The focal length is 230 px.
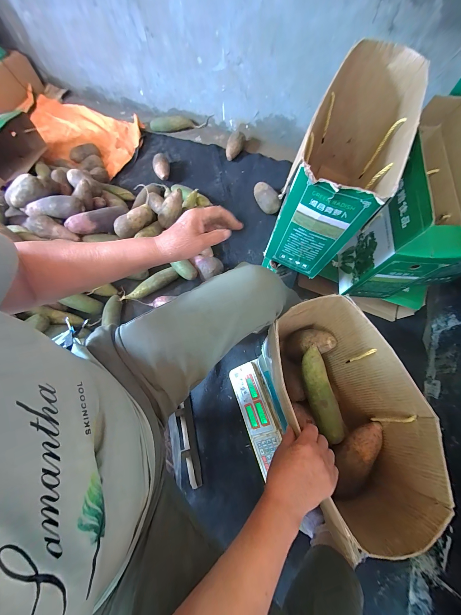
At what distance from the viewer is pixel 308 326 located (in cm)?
59.1

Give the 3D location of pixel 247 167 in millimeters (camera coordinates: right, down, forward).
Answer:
(79, -633, 1048)

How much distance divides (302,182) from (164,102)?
1.174m

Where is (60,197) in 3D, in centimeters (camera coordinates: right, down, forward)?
(-56.3, -36.1, 76.3)

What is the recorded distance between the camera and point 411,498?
36.2cm

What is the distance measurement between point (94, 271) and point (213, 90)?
3.699 ft

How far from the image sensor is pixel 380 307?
2.572 feet

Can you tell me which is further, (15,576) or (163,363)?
(163,363)

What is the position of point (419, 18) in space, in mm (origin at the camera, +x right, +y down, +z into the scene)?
(519, -790, 633)

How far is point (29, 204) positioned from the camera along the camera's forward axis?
2.469 ft

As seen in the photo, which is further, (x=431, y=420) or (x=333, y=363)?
(x=333, y=363)

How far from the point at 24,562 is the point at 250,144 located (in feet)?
4.544

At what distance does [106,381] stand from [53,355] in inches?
3.78

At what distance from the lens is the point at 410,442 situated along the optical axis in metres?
0.392

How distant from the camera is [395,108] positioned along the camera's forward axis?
0.497m

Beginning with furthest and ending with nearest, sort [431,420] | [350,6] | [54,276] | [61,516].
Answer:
1. [350,6]
2. [431,420]
3. [54,276]
4. [61,516]

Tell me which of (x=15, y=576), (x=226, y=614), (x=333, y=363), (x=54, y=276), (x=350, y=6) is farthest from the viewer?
(x=350, y=6)

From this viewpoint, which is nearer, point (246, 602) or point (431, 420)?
point (246, 602)

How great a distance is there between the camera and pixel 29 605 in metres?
0.152

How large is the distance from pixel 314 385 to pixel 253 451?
0.295 meters

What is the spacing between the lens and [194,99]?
106.3 centimetres

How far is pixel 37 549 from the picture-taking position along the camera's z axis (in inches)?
6.42

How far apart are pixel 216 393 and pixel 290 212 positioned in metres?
0.537
